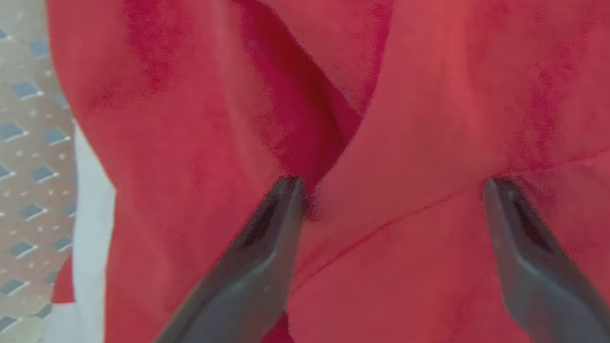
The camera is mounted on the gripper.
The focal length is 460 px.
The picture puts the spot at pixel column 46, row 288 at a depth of 17.4 centimetres.
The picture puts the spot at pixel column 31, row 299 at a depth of 16.9 centimetres.
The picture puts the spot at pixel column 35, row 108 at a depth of 14.3 centimetres.
